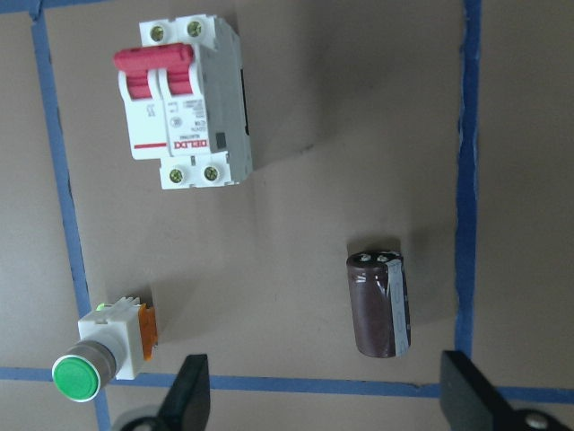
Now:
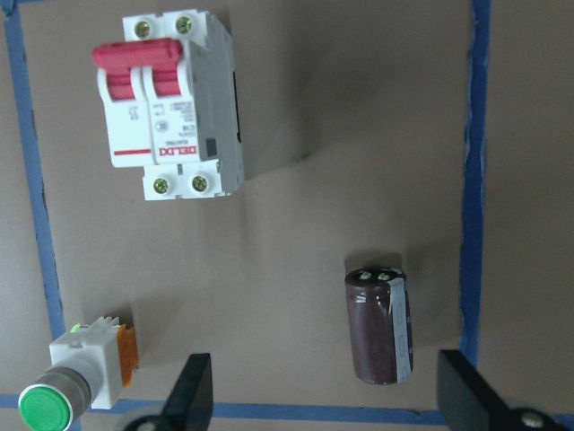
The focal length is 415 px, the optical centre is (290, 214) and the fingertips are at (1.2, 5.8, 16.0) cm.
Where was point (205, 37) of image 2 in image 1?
[214, 39]
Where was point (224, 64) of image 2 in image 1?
[232, 63]
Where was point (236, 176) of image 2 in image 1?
[244, 166]
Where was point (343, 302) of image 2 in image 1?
[345, 282]
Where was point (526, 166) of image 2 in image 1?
[516, 155]
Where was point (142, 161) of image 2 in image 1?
[159, 153]
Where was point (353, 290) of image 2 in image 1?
[354, 271]
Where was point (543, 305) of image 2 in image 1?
[534, 286]
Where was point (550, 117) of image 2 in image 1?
[538, 108]
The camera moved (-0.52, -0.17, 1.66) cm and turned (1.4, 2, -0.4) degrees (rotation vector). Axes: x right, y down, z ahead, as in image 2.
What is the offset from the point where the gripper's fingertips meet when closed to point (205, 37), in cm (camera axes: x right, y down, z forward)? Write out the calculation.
Same point in image 1: (214, 39)
Lens distortion: small
Corrected for the turn = (214, 39) rotated by (-1.4, -2, 0.4) degrees = (201, 49)
Disparity in y = 49 - 37 = 12 px
Pixels from centre = 49 - 214 = -165 px
Depth = (focal length * move down - pixels from centre * move ahead) / disparity = (415 * (-0.17) - (-165) * 1.66) / 12 = (-70.55 - (-273.9)) / 12 = 203.35 / 12 = 16.9 cm
Right of the camera = (x - centre x) * depth / focal length = (205 - 290) * 16.9 / 415 = -3.5 cm
Down from the camera = (y - centre y) * depth / focal length = (37 - 214) * 16.9 / 415 = -7.2 cm
From the fingertips = (right, down, depth) - fingertips = (-3.5, -7.2, 16.9) - (1.2, 5.8, 16.0) = (-4.7, -13.0, 0.9) cm
Between the fingers? no
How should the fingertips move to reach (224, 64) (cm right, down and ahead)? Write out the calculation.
Same point in image 1: (232, 63)
Lens distortion: small
Corrected for the turn = (232, 63) rotated by (-1.4, -2, 0.4) degrees = (219, 73)
Disparity in y = 73 - 64 = 9 px, too small to triangulate
Estimated depth ~ 18.9 cm
Right of the camera = (x - centre x) * depth / focal length = (224 - 290) * 18.9 / 415 = -3.0 cm
Down from the camera = (y - centre y) * depth / focal length = (64 - 214) * 18.9 / 415 = -6.8 cm
From the fingertips = (right, down, depth) - fingertips = (-3.0, -6.8, 18.9) - (1.2, 5.8, 16.0) = (-4.2, -12.6, 2.9) cm
Between the fingers? no
